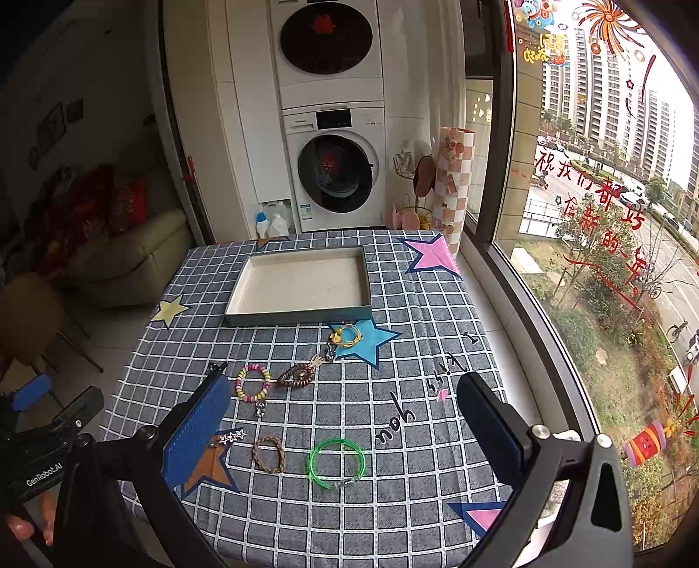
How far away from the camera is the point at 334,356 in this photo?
43.8 cm

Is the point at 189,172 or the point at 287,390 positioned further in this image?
the point at 189,172

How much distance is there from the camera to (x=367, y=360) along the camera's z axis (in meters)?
0.429

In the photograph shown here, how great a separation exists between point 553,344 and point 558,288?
240mm

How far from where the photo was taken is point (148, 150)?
1.329 m

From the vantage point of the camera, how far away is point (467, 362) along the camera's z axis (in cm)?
40.2

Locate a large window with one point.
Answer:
(612,175)

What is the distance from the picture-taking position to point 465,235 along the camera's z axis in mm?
1472

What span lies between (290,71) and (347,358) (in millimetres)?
1536

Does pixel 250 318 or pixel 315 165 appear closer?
pixel 250 318

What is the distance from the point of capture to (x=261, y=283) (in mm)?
595

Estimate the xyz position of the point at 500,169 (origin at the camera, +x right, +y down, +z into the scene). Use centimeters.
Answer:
(76.0, -61.7, 101.8)

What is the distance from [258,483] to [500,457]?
33.9 centimetres

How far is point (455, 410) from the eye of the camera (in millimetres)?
346

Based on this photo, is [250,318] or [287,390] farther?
[250,318]

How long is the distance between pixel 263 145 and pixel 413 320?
147.3cm

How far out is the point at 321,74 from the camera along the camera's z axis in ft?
3.617

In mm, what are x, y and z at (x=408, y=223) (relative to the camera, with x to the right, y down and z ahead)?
(389, -434, 1502)
